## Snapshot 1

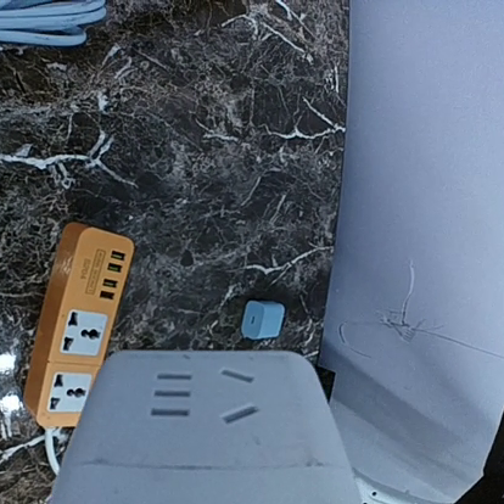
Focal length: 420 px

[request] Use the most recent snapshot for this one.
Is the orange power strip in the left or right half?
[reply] Left.
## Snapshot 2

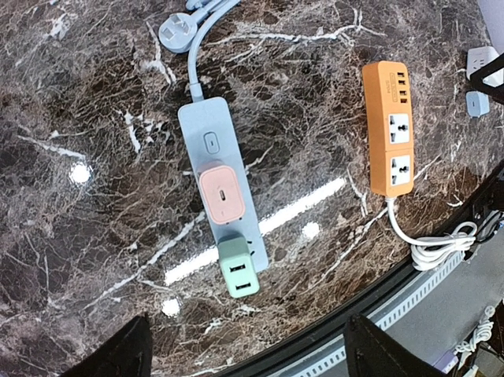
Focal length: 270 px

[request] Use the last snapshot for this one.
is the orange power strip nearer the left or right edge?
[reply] Right.
